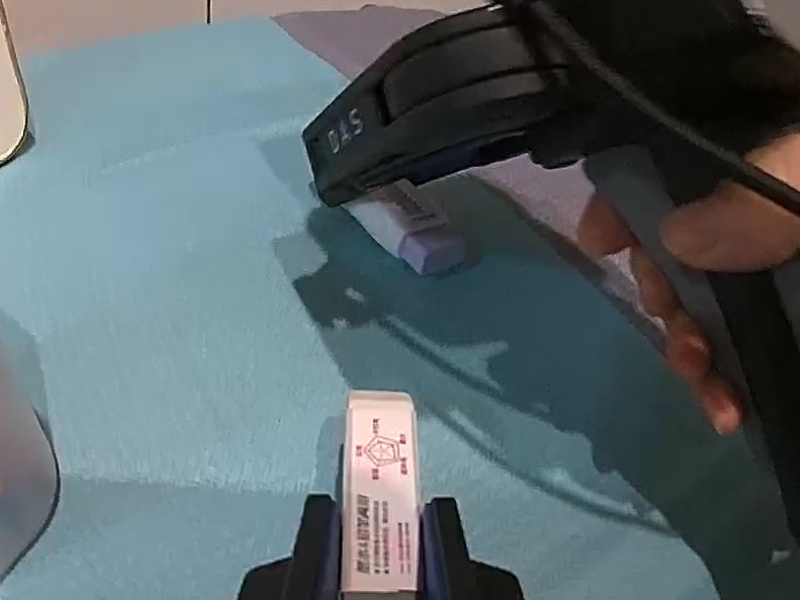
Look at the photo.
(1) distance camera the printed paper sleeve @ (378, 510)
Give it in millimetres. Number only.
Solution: 121
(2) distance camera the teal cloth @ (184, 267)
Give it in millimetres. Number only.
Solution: 213
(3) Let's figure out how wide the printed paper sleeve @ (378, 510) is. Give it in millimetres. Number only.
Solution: 15
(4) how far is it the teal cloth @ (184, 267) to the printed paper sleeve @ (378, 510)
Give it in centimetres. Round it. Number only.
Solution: 13
